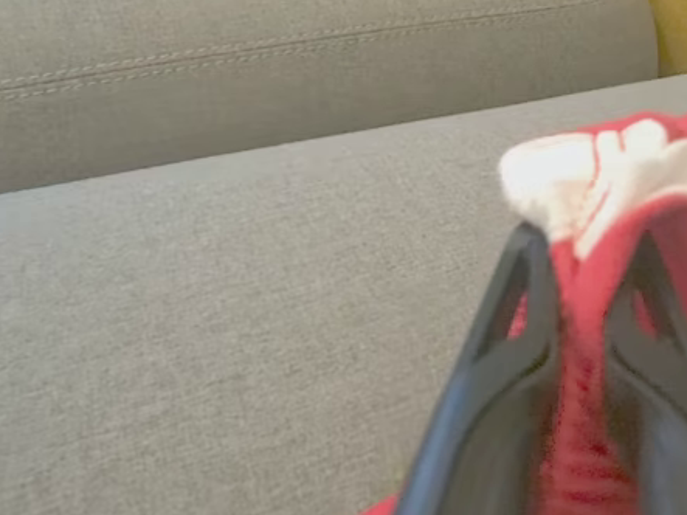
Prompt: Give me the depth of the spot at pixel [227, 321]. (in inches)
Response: 10.9 in

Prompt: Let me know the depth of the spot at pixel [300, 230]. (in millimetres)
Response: 309 mm

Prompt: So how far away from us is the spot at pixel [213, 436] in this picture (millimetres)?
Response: 247 mm

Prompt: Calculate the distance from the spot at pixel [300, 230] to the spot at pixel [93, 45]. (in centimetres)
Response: 22.0 cm

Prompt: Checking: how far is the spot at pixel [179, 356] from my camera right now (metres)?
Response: 0.269 m

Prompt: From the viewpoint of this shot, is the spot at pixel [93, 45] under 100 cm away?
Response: yes

